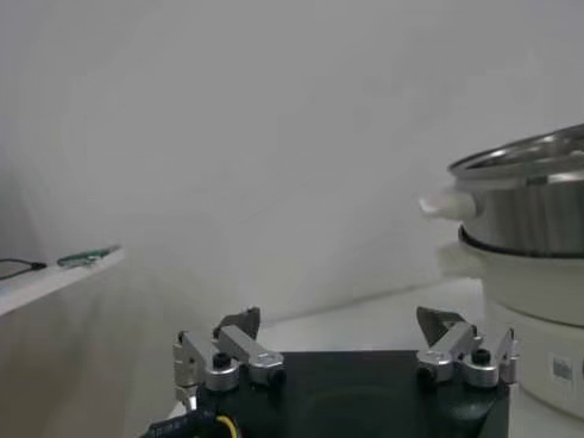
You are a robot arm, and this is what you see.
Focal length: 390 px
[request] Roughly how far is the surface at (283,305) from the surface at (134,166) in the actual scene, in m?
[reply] They're about 0.381 meters apart.
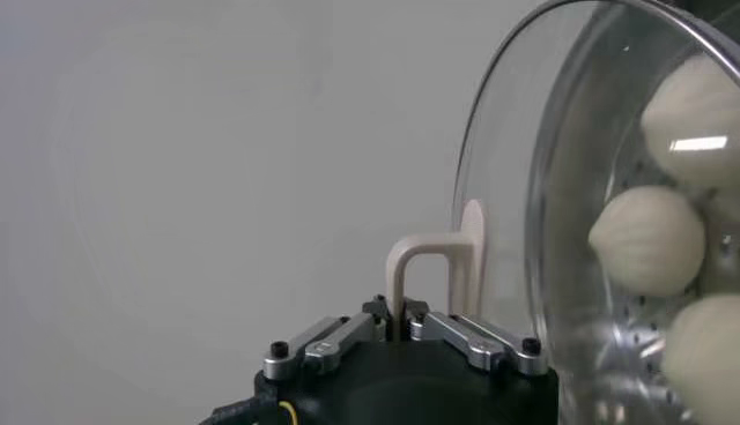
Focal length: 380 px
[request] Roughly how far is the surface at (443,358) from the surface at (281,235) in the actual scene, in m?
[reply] They're about 0.426 meters apart.
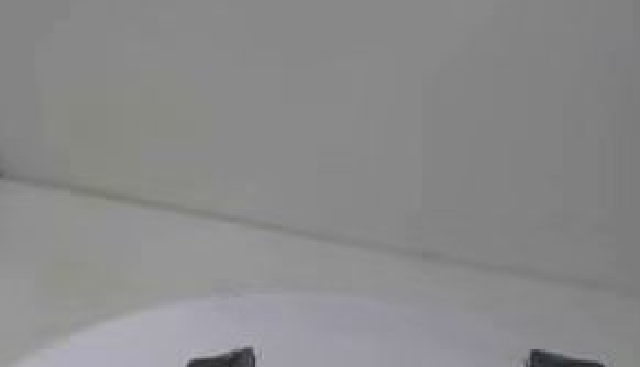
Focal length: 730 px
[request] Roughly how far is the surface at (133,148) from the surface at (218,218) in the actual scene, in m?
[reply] They're about 0.092 meters apart.
